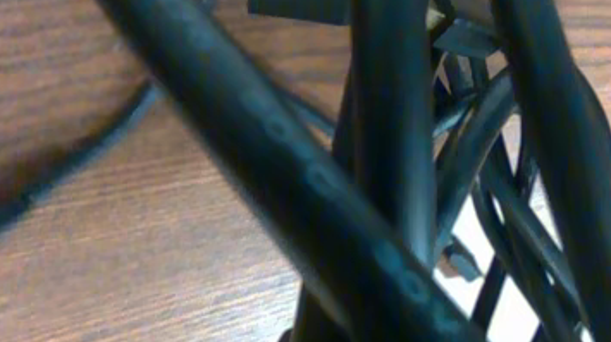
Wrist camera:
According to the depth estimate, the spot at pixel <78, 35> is 16.6 cm from the camera.
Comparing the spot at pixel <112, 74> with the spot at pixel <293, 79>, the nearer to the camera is the spot at pixel <112, 74>.
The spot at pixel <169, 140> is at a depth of 18.3 cm.
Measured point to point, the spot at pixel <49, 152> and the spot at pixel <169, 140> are 3.5 cm apart.
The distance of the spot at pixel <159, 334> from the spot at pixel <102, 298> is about 2.3 cm.
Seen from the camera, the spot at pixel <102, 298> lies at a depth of 17.9 cm.
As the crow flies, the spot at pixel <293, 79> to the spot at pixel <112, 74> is 6.0 cm.
